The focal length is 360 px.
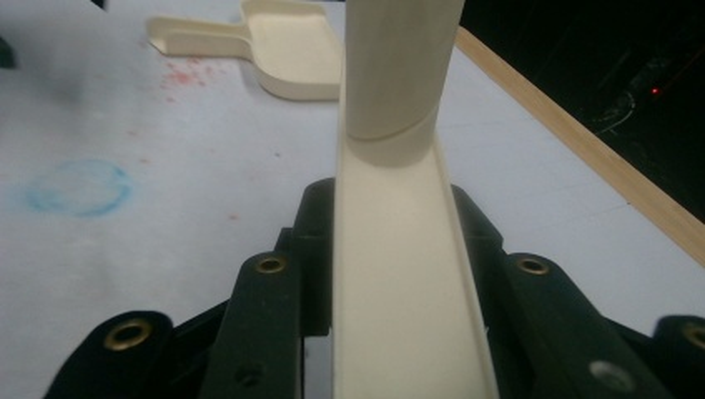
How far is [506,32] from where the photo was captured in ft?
4.307

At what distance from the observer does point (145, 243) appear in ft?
0.618

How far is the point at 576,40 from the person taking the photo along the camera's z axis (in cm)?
130.1

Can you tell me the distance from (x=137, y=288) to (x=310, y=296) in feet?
0.442

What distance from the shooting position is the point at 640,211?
30.0 centimetres

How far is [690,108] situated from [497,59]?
1405 mm

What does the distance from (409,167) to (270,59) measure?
11.52 inches

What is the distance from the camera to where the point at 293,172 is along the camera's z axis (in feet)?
0.811

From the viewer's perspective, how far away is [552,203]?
0.283 meters

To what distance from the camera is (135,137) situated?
239 mm

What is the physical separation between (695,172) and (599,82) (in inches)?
19.08

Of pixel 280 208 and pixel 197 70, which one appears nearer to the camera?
pixel 280 208

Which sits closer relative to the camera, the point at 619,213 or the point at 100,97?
the point at 100,97

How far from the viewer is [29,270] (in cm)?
16.7

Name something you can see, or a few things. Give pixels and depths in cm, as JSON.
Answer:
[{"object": "brush", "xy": [399, 275], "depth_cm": 7.6}]

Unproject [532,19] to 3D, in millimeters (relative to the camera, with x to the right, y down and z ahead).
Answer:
(640, -638, 1270)

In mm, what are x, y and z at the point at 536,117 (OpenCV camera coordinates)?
(207, -92, 404)

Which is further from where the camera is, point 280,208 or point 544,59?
point 544,59
